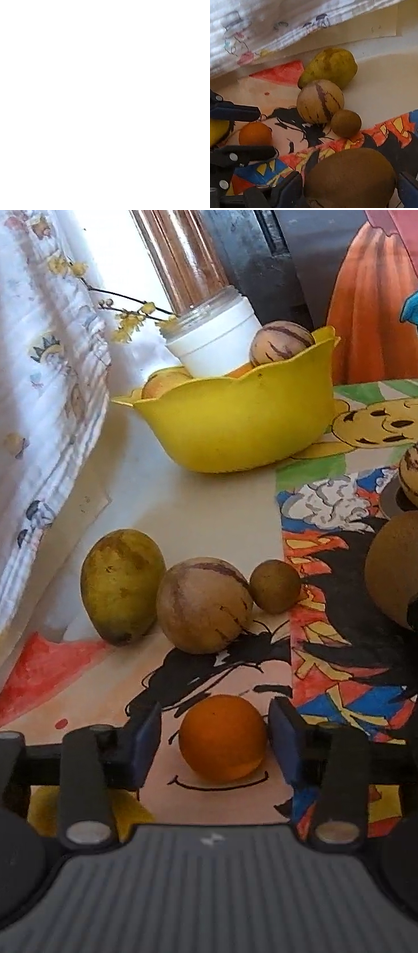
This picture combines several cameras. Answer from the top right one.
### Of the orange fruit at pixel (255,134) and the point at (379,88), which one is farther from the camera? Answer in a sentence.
The point at (379,88) is further away.

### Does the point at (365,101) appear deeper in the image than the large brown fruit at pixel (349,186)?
Yes.

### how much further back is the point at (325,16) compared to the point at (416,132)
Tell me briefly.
Around 70 millimetres deeper.

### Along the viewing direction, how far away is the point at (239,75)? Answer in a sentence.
The point at (239,75) sits about 324 millimetres away.

